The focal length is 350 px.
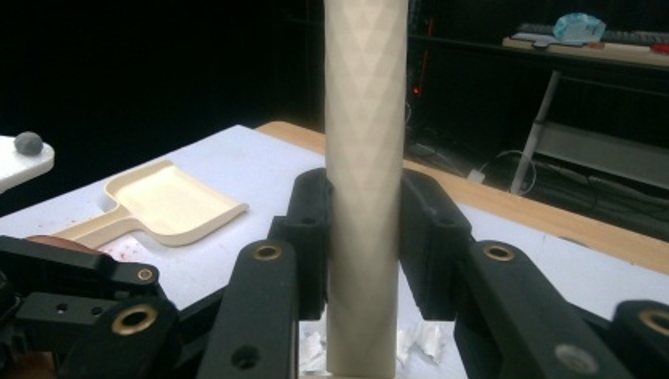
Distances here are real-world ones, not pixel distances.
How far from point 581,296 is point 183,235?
0.385m

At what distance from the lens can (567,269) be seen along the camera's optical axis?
1.123 ft

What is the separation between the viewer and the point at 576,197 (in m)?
1.601

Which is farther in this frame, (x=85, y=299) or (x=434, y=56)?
(x=434, y=56)

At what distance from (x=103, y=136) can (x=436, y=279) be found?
1118 mm

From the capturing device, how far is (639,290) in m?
0.321

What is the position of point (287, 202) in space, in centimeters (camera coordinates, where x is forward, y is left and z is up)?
(43.4, 5.9, -1.6)

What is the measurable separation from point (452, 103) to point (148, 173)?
1659mm

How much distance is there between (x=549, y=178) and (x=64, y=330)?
1914mm

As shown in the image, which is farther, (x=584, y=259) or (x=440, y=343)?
(x=584, y=259)

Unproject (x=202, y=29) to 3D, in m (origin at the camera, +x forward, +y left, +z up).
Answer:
(1.122, 0.429, 0.521)

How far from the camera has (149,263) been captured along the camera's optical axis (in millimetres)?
343

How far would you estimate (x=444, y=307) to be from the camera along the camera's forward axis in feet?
0.266

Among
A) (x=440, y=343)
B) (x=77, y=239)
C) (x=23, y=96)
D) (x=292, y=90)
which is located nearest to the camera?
(x=440, y=343)

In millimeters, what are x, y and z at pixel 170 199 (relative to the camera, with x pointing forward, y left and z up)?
(436, 206, -12)

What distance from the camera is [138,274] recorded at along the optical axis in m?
0.119

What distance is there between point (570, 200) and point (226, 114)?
154.5cm

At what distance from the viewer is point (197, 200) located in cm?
43.2

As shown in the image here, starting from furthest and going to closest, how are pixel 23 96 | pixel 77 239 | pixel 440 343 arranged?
pixel 23 96, pixel 77 239, pixel 440 343

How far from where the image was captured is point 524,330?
0.171 ft

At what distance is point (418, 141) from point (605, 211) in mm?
967

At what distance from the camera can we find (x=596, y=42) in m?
1.039

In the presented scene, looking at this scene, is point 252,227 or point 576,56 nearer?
point 252,227
